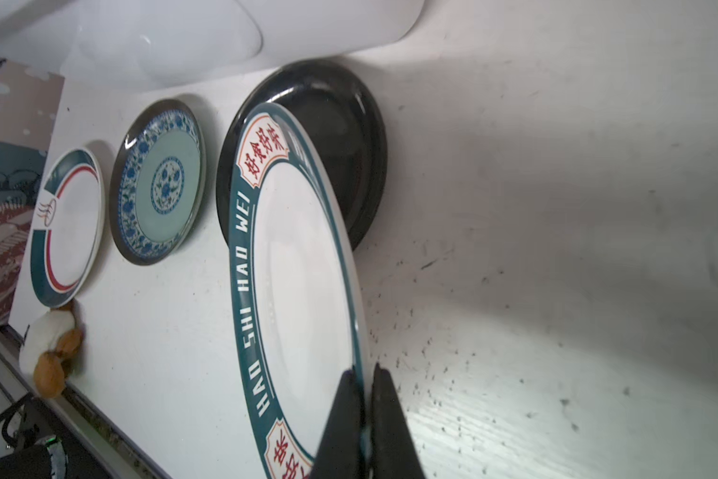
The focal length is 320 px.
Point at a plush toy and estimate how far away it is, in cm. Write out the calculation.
Pixel: (52, 341)
Edge pixels: (25, 337), (73, 356)
Size in pixels = sqrt((73 - 25)^2 + (356 - 337)^2) = 52 px
Physical size ≈ 5.4 cm
Distance from the camera = focal length * physical size / size in pixels = 320 * 5.4 / 52 = 33.2 cm
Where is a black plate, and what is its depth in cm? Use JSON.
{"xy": [315, 87], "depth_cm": 22.3}
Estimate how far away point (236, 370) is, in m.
0.243
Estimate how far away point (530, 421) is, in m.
0.153
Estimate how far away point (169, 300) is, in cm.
29.3
